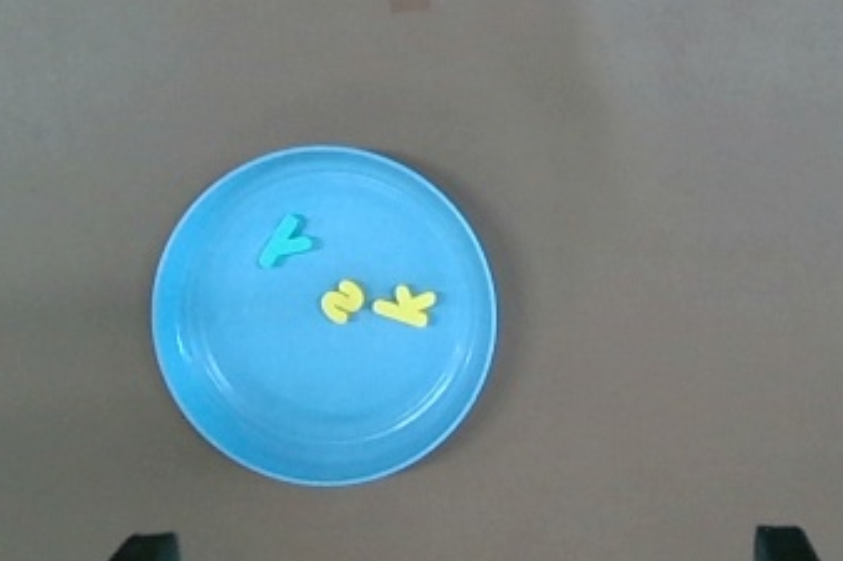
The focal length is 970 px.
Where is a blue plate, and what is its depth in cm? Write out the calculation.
Location: (313, 377)
Edge pixels: (153, 316), (495, 316)
Span in the image = 495 - 153 = 342 px
Physical span ≈ 19.7 cm
Depth = focal length * physical span / span in the image = 970 * 19.7 / 342 = 55.9 cm
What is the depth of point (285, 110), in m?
0.57
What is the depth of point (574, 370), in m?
0.59
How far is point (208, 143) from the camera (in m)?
0.57
